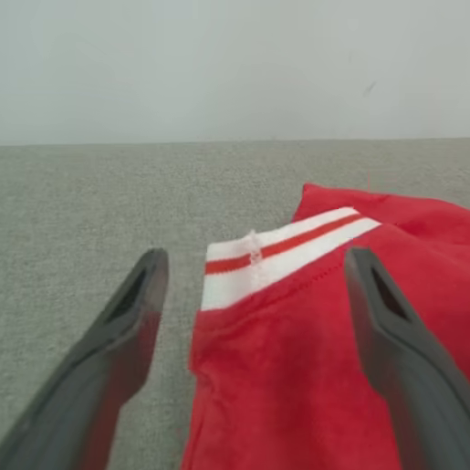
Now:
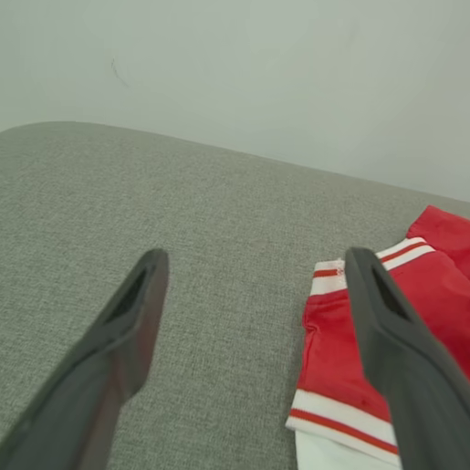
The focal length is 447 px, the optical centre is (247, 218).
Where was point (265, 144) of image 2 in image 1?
[83, 122]
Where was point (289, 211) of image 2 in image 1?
[106, 243]
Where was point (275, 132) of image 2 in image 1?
[91, 104]
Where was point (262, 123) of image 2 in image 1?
[70, 96]
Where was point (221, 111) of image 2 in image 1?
[7, 92]
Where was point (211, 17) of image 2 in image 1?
out of view
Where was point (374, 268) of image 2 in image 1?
on the gripper
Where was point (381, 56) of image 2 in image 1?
out of view
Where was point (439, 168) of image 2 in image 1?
[302, 103]
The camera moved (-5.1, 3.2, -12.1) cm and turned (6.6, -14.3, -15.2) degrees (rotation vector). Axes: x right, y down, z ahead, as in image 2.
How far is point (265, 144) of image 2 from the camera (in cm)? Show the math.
Same point in image 1: (83, 122)
Lens distortion: small
Corrected for the turn = (83, 122) rotated by (-6.6, 14.3, 15.2) degrees = (224, 155)
Shift in x = 224 - 265 = -41 px
Pixels from centre = 224 - 247 = -23 px
Depth = (focal length * move right - pixels from centre * move ahead) / shift = (447 * (-5.1) - (-23) * (-12.1)) / (-41) = (-2279.7 - 278.3) / (-41) = -2558 / (-41) = 62.4 cm
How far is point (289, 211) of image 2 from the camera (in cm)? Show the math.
Same point in image 1: (106, 243)
Lens distortion: small
Corrected for the turn = (106, 243) rotated by (-6.6, 14.3, 15.2) degrees = (212, 270)
Shift in x = 212 - 289 = -77 px
Pixels from centre = 212 - 247 = -35 px
Depth = (focal length * move right - pixels from centre * move ahead) / shift = (447 * (-5.1) - (-35) * (-12.1)) / (-77) = (-2279.7 - 423.5) / (-77) = -2703.2 / (-77) = 35.1 cm
